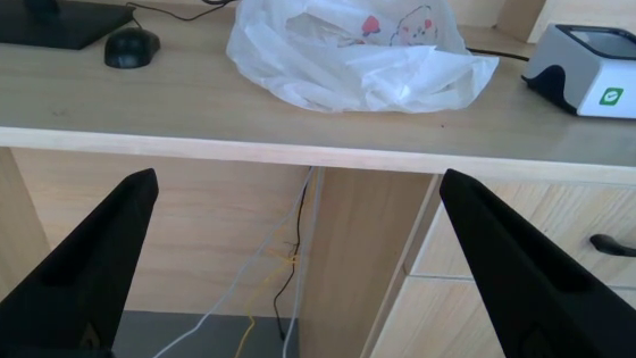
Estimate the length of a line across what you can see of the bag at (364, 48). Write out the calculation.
Real size ≈ 23.8 cm
Endpoints: (227, 48), (465, 48)
Size in the image = 465 − 227 = 238 px
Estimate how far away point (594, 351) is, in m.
0.069
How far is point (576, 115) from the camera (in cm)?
38.7
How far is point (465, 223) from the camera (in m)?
0.117
